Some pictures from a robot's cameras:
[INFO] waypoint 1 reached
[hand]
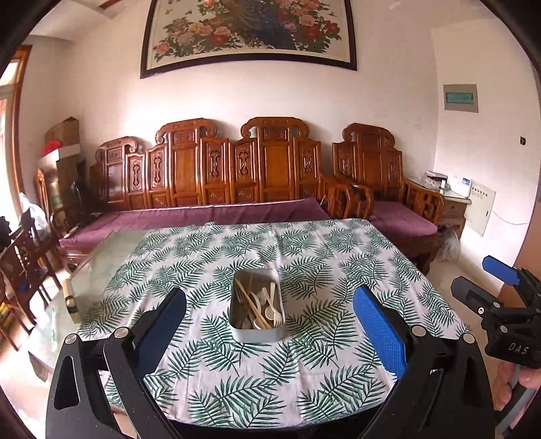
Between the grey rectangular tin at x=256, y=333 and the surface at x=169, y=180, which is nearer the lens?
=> the grey rectangular tin at x=256, y=333
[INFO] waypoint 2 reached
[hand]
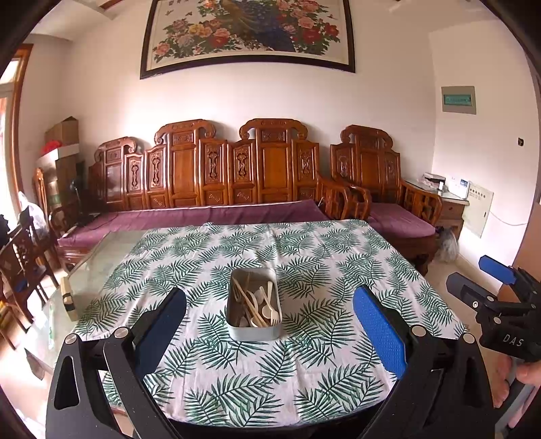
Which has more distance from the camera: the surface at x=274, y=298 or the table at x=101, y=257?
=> the table at x=101, y=257
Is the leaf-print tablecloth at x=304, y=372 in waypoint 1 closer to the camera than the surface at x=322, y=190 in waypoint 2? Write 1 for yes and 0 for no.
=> 1
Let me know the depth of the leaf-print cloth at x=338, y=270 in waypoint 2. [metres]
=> about 0.64 metres
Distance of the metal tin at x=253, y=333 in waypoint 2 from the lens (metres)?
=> about 0.40 metres
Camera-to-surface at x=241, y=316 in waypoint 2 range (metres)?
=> about 0.47 metres
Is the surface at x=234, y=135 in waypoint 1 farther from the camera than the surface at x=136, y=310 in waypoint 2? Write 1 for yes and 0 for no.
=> 1
